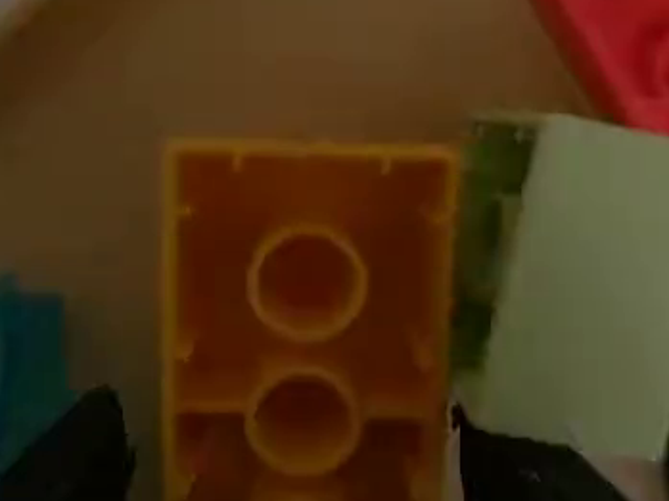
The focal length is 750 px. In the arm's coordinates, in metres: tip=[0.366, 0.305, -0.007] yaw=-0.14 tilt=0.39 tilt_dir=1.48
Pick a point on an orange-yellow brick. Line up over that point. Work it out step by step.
Orange-yellow brick: pixel (309, 346)
Spot straight below the gripper: (296, 423)
Gap right in the image ~ 0.001 m
Gap up in the image ~ 0.014 m
Image right, in the arm's axes = (cos(yaw), sin(yaw)) = (cos(-0.14), sin(-0.14)) = (0.990, -0.140)
Image up, in the arm's axes = (-sin(yaw), cos(yaw)) = (0.140, 0.990)
Move = gap right * image right + gap up * image up = 0.001 * (0.990, -0.140) + 0.014 * (0.140, 0.990) = (0.003, 0.014) m
Goal = tip + move = (0.366, 0.305) + (0.003, 0.014) = (0.369, 0.319) m
Length of the move = sqrt(0.003**2 + 0.014**2) = 0.014 m
Lined up before moving (within 0.02 m)? 0.014 < 0.02, so yes
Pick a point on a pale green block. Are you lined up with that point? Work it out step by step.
Pale green block: pixel (602, 281)
Spot straight below the gripper: (296, 423)
Gap right in the image ~ 0.031 m
Gap up in the image ~ 0.024 m
Image right, in the arm's axes = (cos(yaw), sin(yaw)) = (cos(-0.14), sin(-0.14)) = (0.990, -0.140)
Image up, in the arm's axes = (-sin(yaw), cos(yaw)) = (0.140, 0.990)
Move = gap right * image right + gap up * image up = 0.031 * (0.990, -0.140) + 0.024 * (0.140, 0.990) = (0.034, 0.019) m
Goal = tip + move = (0.366, 0.305) + (0.034, 0.019) = (0.400, 0.324) m
Length of the move = sqrt(0.034**2 + 0.019**2) = 0.039 m
Lined up (within 0.02 m)? 0.039 >= 0.02, so no
